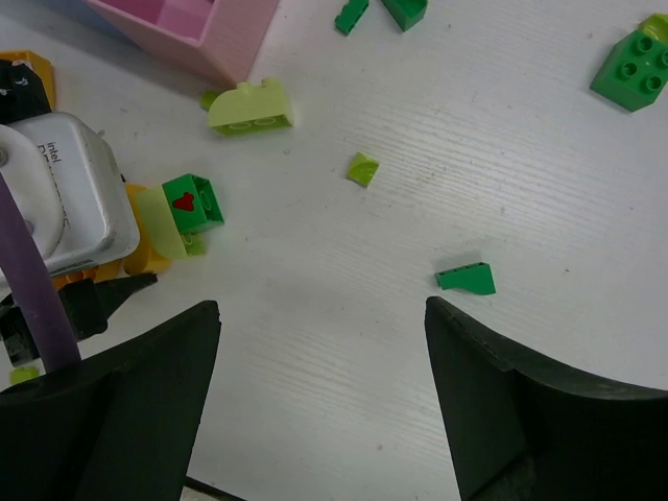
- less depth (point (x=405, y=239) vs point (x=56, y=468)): point (x=56, y=468)
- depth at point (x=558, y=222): 10.4 in
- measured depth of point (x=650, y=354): 10.5 in
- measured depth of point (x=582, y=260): 10.4 in
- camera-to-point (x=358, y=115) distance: 10.5 in
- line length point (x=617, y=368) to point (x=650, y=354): 0.9 in
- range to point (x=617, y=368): 10.5 in
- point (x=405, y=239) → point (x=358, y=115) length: 3.4 in
